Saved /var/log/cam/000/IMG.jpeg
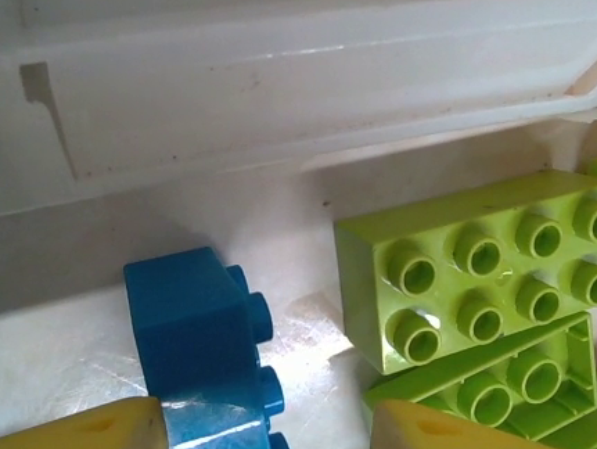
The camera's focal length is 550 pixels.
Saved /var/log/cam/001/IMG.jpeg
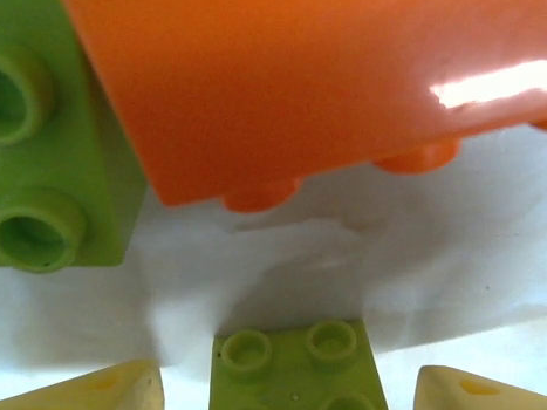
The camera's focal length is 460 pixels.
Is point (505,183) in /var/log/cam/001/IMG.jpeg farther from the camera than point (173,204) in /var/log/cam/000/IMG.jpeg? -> No.
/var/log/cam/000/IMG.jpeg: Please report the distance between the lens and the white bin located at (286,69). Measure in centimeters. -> 7.4 centimetres.
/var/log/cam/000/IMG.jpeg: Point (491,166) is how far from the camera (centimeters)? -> 14.1 centimetres.
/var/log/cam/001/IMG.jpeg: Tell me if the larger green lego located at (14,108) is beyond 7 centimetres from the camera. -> No.
